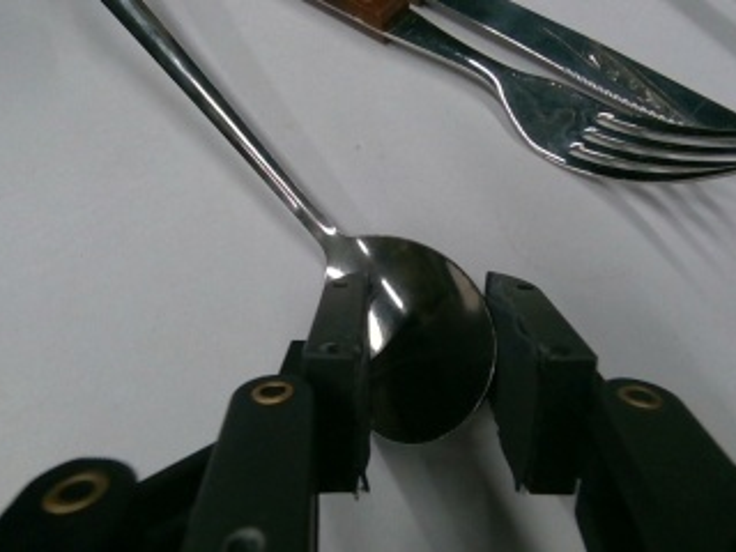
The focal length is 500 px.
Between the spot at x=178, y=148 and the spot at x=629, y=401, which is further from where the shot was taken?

The spot at x=178, y=148.

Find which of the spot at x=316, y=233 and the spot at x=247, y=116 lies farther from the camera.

The spot at x=247, y=116.

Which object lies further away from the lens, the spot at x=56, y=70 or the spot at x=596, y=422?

The spot at x=56, y=70.

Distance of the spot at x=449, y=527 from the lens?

~0.098 m.

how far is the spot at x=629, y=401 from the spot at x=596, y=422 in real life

~0.005 m.

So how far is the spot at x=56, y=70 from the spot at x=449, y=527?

~0.184 m.

